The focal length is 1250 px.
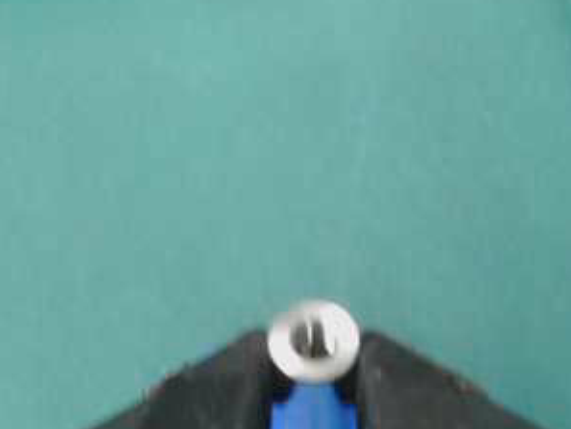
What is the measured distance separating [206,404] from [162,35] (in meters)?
0.191

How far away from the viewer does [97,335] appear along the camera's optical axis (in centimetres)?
26.4

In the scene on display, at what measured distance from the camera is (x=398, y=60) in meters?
0.295

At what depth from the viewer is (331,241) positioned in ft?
0.890

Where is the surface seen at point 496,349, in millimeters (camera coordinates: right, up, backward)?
(44, -28, -256)

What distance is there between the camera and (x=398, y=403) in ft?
0.402

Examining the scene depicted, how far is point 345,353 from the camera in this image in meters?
0.140

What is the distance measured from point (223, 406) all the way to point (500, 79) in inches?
7.22

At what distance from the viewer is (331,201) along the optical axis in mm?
276

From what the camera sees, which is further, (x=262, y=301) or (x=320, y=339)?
(x=262, y=301)

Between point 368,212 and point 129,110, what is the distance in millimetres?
62

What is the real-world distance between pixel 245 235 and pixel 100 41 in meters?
0.065

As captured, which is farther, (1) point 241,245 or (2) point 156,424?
(1) point 241,245

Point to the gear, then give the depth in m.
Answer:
(314, 345), 0.142 m

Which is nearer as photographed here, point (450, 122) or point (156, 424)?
point (156, 424)

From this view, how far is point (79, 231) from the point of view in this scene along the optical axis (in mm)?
277

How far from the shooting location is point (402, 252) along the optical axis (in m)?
0.269

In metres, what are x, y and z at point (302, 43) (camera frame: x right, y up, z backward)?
(0.004, 0.040, -0.299)
